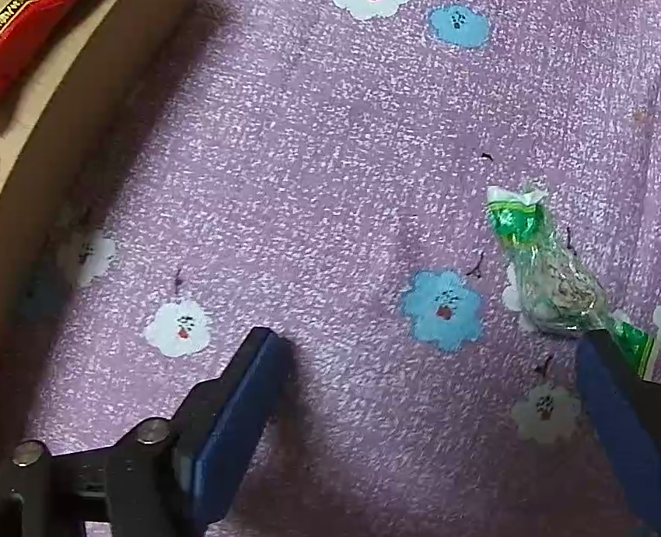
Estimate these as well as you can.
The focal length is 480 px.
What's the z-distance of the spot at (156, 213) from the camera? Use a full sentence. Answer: Along the camera's viewing axis, the spot at (156, 213) is 136 millimetres out.
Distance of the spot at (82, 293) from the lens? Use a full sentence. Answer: The spot at (82, 293) has a depth from the camera of 135 millimetres.
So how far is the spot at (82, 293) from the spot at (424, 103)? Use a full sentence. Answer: Taking depth into account, the spot at (82, 293) and the spot at (424, 103) are 121 millimetres apart.
